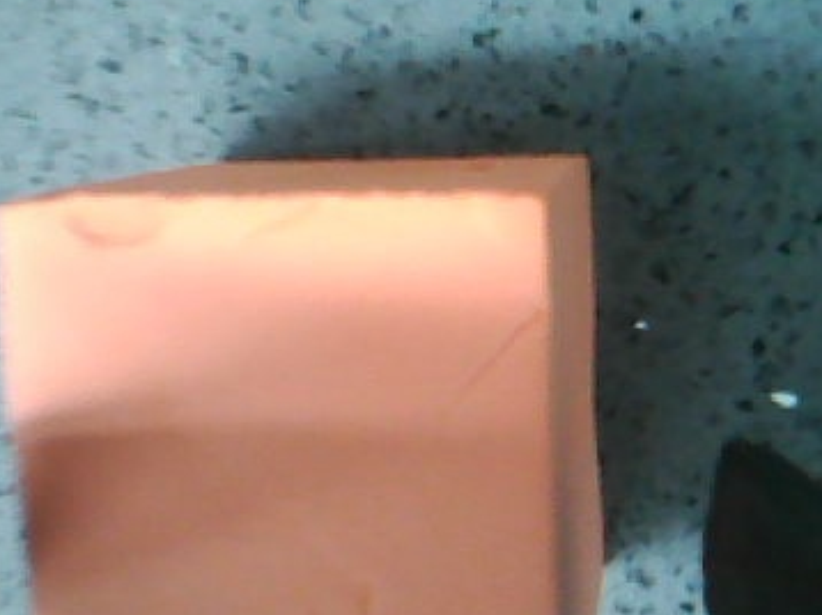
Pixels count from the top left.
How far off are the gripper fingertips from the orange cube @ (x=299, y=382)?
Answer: Looks like 2.5 centimetres.
